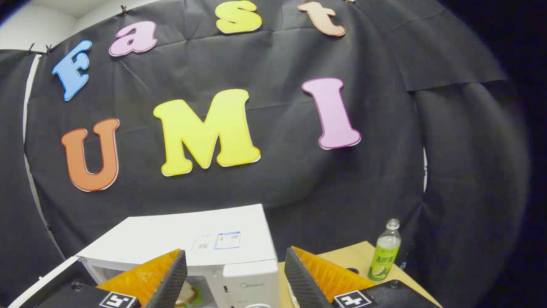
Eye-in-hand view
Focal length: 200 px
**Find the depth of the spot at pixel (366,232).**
742 mm

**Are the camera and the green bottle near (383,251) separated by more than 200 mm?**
yes

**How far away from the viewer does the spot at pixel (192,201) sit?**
647 mm

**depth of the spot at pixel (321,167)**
714 mm

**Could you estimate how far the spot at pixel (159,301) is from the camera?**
61 mm

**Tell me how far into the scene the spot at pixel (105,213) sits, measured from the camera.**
568 mm

